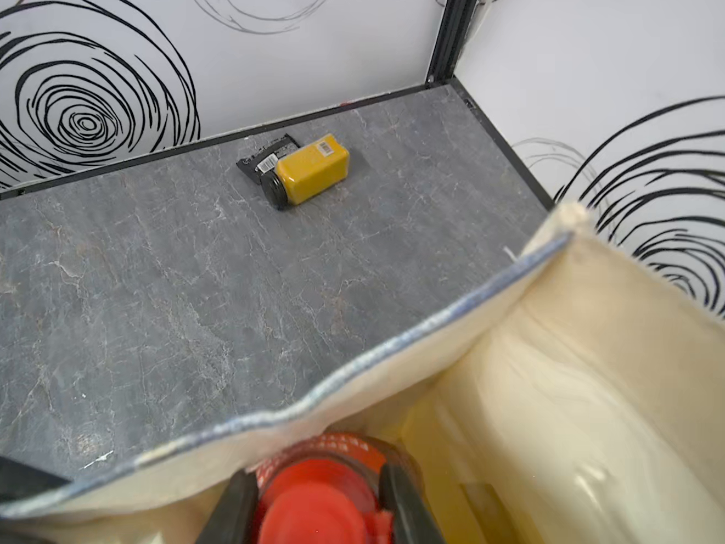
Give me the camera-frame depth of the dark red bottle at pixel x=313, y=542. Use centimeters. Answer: That's 7 centimeters.
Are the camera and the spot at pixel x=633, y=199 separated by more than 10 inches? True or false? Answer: True.
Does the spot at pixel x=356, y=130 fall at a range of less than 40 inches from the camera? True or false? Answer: True.
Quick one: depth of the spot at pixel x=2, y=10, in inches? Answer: Depth: 13 inches.
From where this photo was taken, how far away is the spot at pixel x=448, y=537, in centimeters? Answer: It's 17 centimeters away.
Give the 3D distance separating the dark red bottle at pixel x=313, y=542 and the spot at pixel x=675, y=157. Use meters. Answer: roughly 0.48 meters
